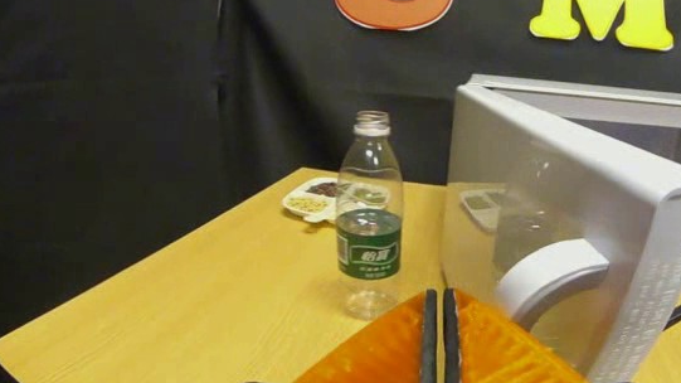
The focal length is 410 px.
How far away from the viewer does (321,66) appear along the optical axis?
0.79 metres

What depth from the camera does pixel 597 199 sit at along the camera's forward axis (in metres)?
0.13

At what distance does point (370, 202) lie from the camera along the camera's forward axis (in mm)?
321

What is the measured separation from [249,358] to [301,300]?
99 mm

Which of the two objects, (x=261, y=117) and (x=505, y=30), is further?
(x=261, y=117)

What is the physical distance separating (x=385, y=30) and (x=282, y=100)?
276 millimetres

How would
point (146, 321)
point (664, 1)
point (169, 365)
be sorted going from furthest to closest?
point (664, 1) → point (146, 321) → point (169, 365)

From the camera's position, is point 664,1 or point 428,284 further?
point 664,1

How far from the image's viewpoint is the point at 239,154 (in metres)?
0.89

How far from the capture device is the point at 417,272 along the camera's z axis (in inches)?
17.13

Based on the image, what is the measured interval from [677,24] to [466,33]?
48.6cm

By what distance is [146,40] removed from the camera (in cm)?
65.2

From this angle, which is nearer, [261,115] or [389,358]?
[389,358]

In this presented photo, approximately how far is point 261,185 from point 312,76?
302 mm

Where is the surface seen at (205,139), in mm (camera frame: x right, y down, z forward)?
(-293, -112, 827)

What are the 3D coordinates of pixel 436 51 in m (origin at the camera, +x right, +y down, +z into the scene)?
(0.183, -0.314, 0.733)

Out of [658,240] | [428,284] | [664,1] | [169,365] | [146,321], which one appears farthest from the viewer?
[664,1]

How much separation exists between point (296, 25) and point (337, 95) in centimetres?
18.7

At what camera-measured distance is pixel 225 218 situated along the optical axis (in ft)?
1.82

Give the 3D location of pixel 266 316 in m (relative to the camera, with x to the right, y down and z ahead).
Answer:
(-0.074, 0.132, 0.356)

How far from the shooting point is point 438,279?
419 millimetres

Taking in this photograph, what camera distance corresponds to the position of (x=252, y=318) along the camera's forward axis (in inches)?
13.88

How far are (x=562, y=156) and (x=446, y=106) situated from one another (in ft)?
2.08
